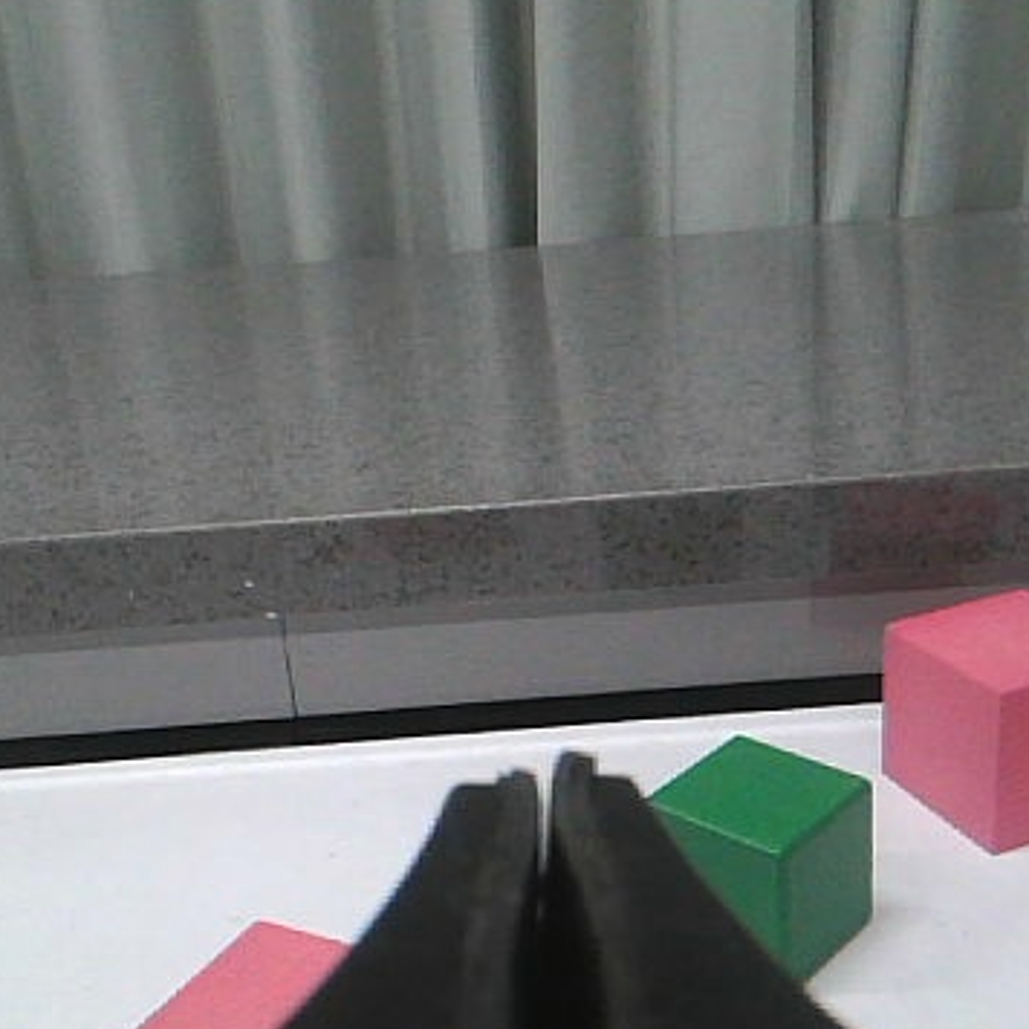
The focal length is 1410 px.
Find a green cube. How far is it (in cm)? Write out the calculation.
Pixel: (773, 825)
Opposite edges: (712, 753), (865, 918)
Apparent size = sqrt((865 - 712)**2 + (918 - 753)**2) = 225 px
Actual size ~ 6.6 cm
Distance from the camera = focal length * actual size / apparent size = 1410 * 6.6 / 225 = 41.4 cm
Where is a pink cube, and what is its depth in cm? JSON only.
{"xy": [1015, 700], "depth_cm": 44.5}
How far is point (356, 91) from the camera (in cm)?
112.1
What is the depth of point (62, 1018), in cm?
42.3
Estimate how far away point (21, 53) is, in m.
1.10
